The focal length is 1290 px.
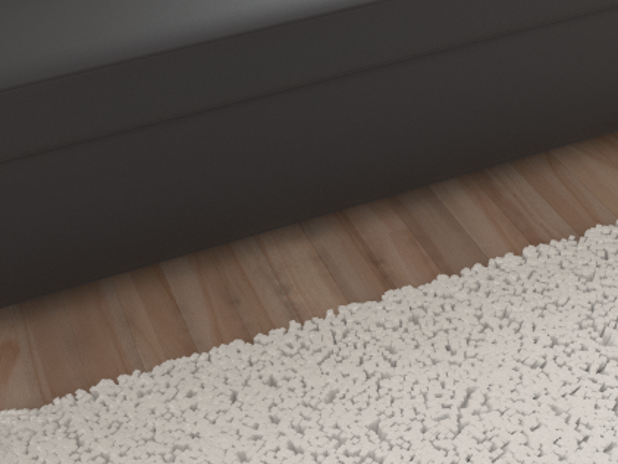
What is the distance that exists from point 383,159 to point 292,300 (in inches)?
11.3

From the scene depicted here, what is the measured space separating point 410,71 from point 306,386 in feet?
1.84

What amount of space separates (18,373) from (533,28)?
102 centimetres

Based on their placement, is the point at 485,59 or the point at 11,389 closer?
the point at 11,389

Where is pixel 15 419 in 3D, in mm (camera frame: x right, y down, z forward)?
(-427, 264, 2006)

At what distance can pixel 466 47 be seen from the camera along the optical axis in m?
2.21

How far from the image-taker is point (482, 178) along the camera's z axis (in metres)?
2.44

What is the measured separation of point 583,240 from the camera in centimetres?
220

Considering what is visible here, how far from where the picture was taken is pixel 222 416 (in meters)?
1.95

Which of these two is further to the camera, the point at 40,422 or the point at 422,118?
the point at 422,118

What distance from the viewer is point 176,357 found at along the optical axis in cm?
212

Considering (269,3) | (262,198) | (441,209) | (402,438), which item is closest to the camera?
(402,438)

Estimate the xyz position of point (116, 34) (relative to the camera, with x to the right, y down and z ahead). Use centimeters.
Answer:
(-30, -30, 201)

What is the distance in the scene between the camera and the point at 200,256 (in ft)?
7.64

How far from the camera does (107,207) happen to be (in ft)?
6.98

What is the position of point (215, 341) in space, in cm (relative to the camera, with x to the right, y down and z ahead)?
(-15, 17, 214)

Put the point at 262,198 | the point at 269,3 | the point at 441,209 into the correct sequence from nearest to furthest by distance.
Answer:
1. the point at 269,3
2. the point at 262,198
3. the point at 441,209

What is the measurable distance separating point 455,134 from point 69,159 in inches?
26.6

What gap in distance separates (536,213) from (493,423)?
551 millimetres

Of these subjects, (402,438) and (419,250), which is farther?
(419,250)

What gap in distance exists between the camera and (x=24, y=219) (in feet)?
6.85

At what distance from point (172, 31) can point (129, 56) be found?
80 mm

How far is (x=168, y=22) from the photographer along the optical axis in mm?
2026
